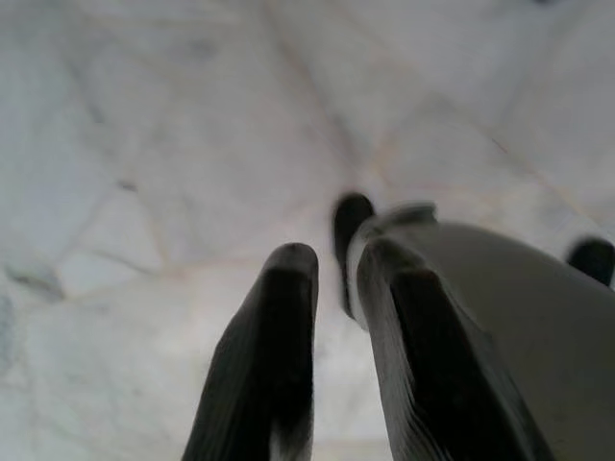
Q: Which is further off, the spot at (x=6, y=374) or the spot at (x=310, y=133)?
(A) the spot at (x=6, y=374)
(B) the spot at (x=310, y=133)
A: A
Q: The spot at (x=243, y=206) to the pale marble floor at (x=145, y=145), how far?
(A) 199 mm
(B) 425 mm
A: A
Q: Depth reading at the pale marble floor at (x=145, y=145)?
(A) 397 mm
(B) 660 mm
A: B
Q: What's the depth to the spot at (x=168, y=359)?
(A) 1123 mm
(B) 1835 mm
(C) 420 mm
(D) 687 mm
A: D
